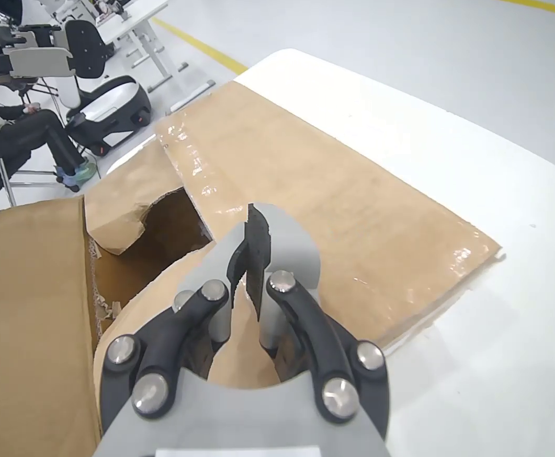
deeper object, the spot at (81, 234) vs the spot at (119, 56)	The spot at (119, 56).
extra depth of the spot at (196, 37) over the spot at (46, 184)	0.74m.
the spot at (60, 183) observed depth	1.72m.
